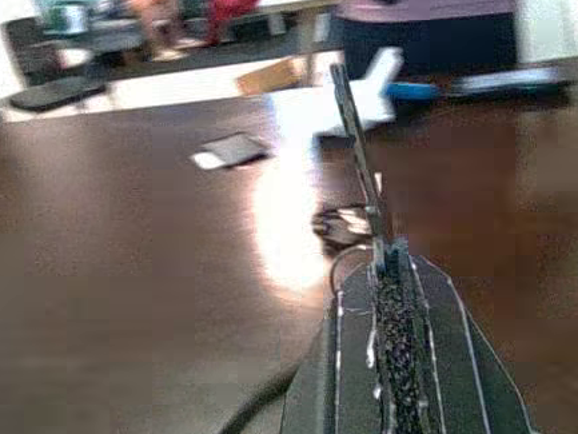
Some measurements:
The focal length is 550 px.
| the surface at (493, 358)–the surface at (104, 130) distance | 0.83 meters |
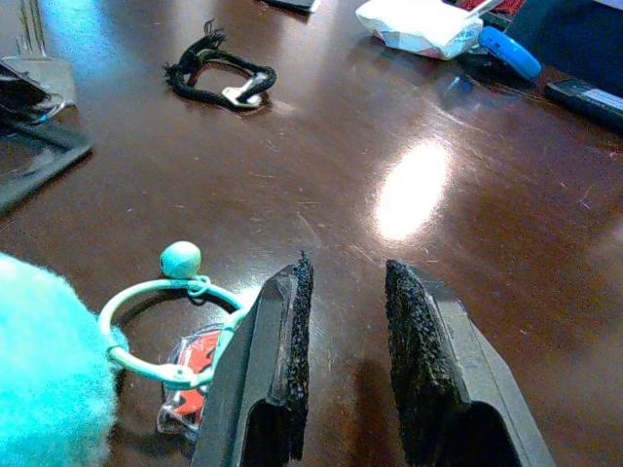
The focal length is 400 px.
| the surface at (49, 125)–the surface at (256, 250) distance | 0.12 meters |
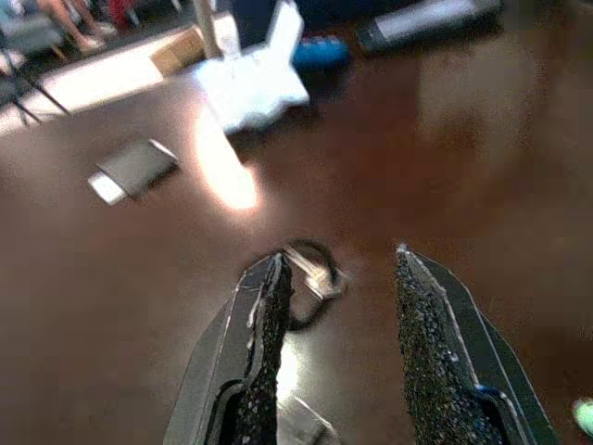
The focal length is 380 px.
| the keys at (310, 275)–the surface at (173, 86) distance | 0.40 meters |
